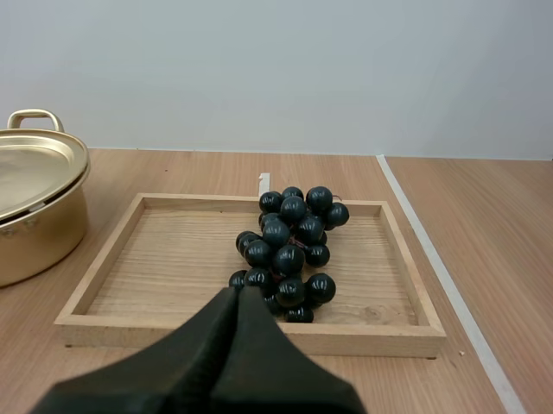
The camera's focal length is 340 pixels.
How far into the scene is point (x=54, y=156), counting from the camera? Reply in plain English.
Along the camera's viewing axis, point (x=54, y=156) is 12.4 in out.
Compare the depth of point (x=450, y=49) and point (x=357, y=370). Which is farther? Reply in plain English.
Of point (x=450, y=49) and point (x=357, y=370), the one farther from the camera is point (x=450, y=49).
What is the depth value of point (x=467, y=329)? Reply in plain English.
The distance between the lens and point (x=467, y=329) is 9.9 in.
What distance is point (x=433, y=179) from the camera at? Reply in plain English.
Point (x=433, y=179) has a depth from the camera of 17.2 in.
What's the range from the camera to point (x=530, y=181)? Reply in plain English.
The camera is separated from point (x=530, y=181) by 17.4 in.
Say the depth of point (x=377, y=185). Reply in plain English.
The distance from the camera to point (x=377, y=185) is 16.5 in.
If you stretched a string from point (x=357, y=370) straight to point (x=433, y=179), how long would it be? Reply in plain English.
Straight-line distance, point (x=357, y=370) to point (x=433, y=179): 11.8 in.
In three-dimensional space, how far apart are point (x=530, y=181) and point (x=377, y=185)? Reply in plain English.
Measured point to point, point (x=530, y=181) and point (x=377, y=185) are 8.4 in apart.
